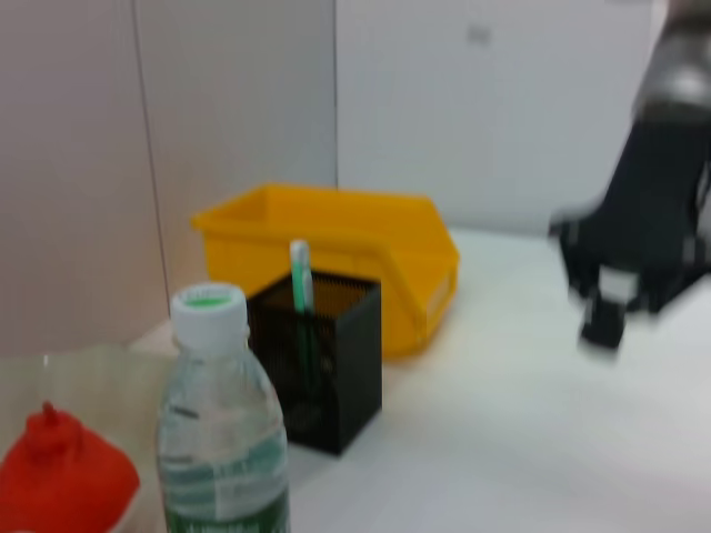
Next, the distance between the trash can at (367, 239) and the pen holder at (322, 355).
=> roughly 13.5 cm
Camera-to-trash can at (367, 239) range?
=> roughly 54.5 cm
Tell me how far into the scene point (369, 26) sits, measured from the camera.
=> roughly 92.4 cm
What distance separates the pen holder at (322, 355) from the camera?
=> roughly 44.1 cm
